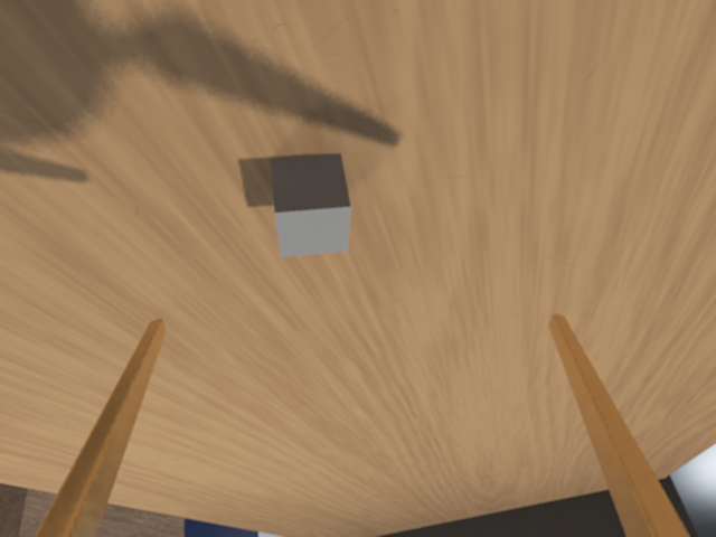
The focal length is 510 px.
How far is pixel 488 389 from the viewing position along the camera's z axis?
40.9 cm

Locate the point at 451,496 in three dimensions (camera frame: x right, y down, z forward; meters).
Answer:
(0.152, 0.371, 0.836)

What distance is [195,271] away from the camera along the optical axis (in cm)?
21.7

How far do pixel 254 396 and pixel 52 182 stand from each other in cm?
21.4

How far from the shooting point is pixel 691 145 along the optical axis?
0.651 feet

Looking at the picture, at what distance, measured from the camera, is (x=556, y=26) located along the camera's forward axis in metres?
0.146

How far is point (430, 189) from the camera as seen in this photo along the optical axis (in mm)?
196

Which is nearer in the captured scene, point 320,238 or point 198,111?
point 198,111

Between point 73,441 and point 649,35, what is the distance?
40.5cm

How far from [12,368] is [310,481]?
1.301ft

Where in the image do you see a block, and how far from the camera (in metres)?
(311,205), 0.160 metres

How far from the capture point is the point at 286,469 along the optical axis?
0.523m

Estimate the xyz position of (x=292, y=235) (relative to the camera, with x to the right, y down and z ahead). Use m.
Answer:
(-0.022, -0.011, 0.168)

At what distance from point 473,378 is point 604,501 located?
919 millimetres

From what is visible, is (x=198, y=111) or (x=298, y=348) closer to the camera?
(x=198, y=111)

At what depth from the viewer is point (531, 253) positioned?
246mm

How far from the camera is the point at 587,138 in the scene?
186 millimetres

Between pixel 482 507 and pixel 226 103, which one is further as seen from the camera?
pixel 482 507
